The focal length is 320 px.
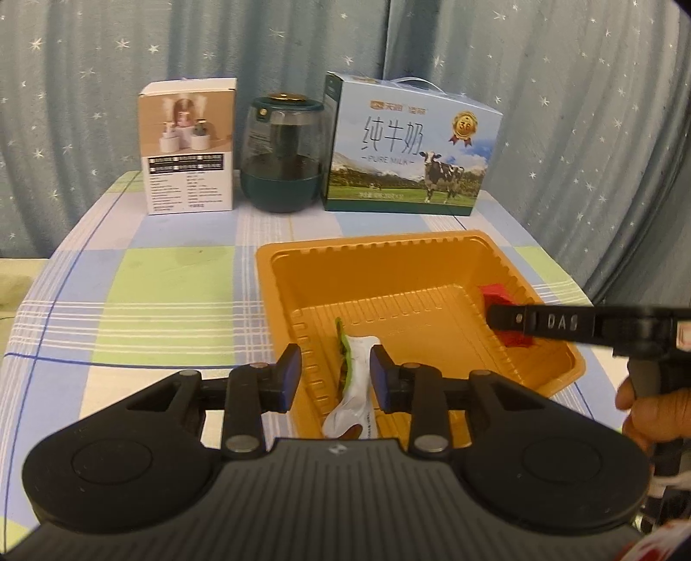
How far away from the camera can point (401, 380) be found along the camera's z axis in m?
0.102

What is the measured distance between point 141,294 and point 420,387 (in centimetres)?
32.0

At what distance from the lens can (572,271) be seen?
993mm

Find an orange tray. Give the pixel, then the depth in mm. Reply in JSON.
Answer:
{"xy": [389, 255], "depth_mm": 325}

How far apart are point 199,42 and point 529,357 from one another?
702mm

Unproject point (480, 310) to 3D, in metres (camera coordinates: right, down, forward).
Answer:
(0.169, 0.043, 0.351)

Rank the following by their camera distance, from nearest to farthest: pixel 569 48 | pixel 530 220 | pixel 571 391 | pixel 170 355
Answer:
pixel 170 355
pixel 571 391
pixel 569 48
pixel 530 220

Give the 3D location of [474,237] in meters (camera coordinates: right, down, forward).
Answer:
(0.162, -0.043, 0.356)

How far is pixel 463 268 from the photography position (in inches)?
14.56

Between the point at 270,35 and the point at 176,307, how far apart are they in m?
0.552

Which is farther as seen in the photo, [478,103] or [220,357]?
[478,103]

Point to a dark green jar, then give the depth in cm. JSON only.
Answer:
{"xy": [283, 156], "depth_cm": 40.3}

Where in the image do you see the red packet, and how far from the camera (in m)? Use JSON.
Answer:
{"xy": [497, 294], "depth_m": 0.222}

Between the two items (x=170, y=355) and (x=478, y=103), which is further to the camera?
(x=478, y=103)

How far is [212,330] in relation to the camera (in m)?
0.290

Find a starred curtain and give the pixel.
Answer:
(87, 86)

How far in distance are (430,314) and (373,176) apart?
230 millimetres

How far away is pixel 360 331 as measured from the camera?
31.2 centimetres

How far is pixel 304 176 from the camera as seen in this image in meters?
0.430

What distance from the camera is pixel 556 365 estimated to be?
0.258m

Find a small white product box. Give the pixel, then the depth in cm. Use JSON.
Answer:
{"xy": [188, 149], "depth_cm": 37.7}

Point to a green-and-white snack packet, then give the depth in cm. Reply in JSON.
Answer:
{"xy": [354, 384], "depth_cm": 24.0}

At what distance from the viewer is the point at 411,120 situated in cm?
41.7
